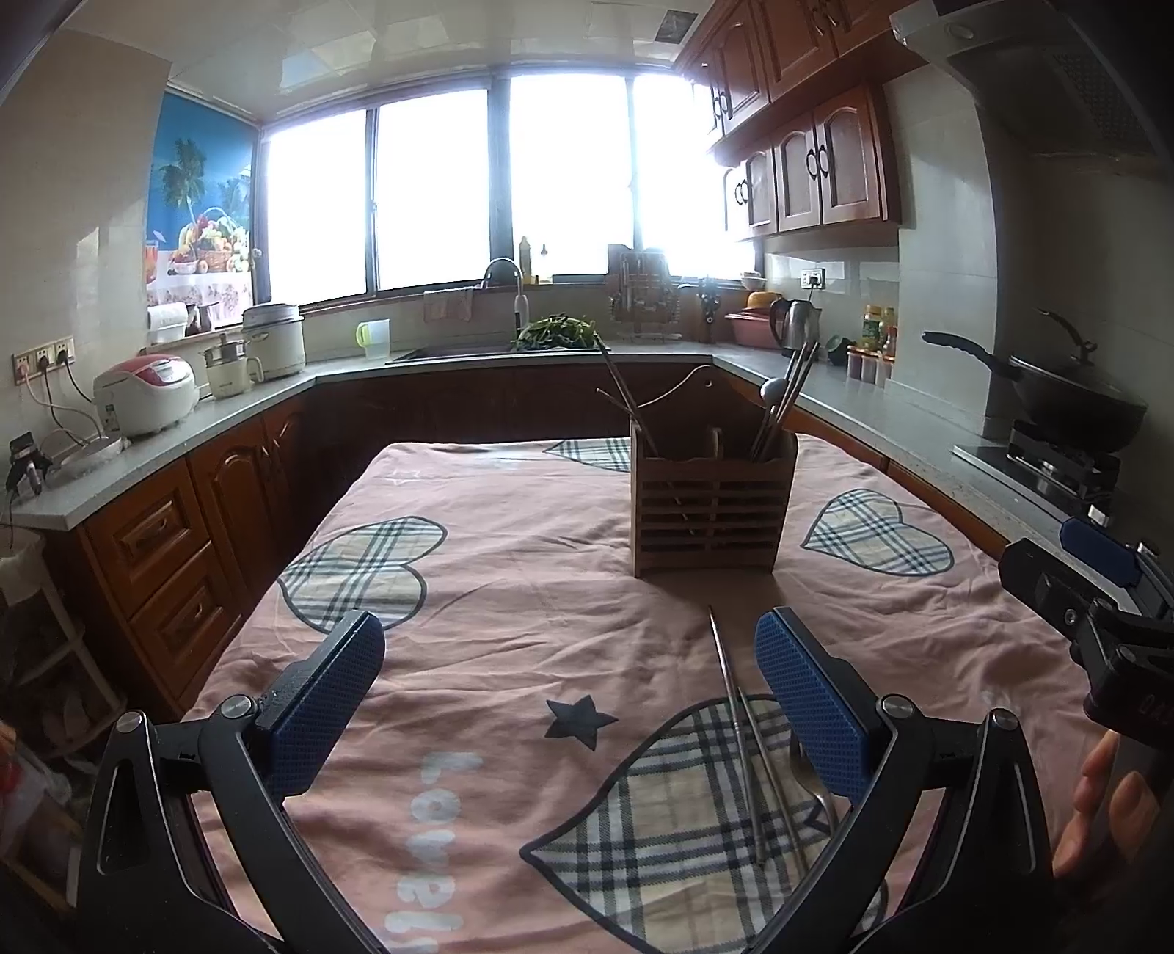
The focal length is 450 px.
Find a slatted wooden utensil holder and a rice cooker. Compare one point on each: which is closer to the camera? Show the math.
Slatted wooden utensil holder: pixel (711, 511), depth ≈ 39.0 cm
Rice cooker: pixel (275, 343), depth ≈ 142.9 cm
Compare the depths: 39.0 < 142.9
Closer: slatted wooden utensil holder
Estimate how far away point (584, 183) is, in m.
1.900
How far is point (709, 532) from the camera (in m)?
0.399
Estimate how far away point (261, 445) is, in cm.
114.8
